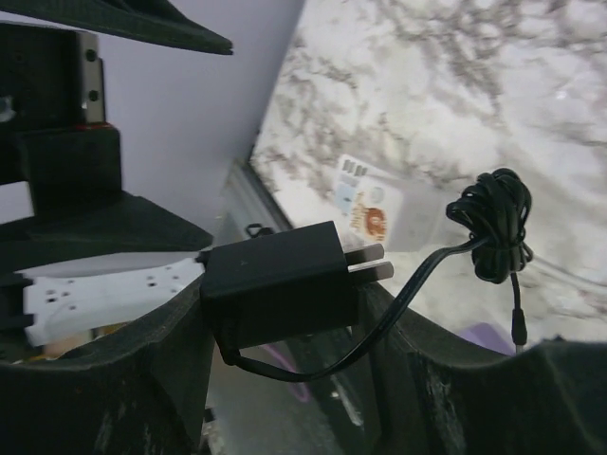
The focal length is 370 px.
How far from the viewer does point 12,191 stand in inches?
22.49

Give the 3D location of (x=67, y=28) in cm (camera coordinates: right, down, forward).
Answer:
(-11.7, -9.8, 17.9)

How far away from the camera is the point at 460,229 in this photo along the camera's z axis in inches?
13.76

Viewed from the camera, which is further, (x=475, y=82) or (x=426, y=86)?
(x=426, y=86)

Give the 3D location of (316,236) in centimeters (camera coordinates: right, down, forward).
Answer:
(0.3, 0.2, 13.2)

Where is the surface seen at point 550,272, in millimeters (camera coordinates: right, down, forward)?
(193, 34, 291)

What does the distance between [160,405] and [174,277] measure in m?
0.42

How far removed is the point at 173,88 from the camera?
1.996 feet

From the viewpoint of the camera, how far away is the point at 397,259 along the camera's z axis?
0.42 m

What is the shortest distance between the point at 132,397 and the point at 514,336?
0.32 m

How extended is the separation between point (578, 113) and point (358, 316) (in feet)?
0.88

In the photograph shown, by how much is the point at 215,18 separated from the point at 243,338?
58.3 centimetres

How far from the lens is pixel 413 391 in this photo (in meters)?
0.07

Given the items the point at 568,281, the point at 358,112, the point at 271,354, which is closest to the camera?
the point at 568,281

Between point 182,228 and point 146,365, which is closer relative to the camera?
point 146,365

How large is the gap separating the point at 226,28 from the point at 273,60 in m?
0.10

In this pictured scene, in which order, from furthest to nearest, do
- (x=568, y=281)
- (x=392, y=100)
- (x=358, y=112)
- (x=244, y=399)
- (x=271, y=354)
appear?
1. (x=244, y=399)
2. (x=271, y=354)
3. (x=358, y=112)
4. (x=392, y=100)
5. (x=568, y=281)

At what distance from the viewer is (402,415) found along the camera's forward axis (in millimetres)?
78

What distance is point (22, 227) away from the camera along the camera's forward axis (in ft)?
0.57

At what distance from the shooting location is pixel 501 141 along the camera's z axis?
32.4 cm

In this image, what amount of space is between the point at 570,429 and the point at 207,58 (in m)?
0.67

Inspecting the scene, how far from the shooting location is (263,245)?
134mm
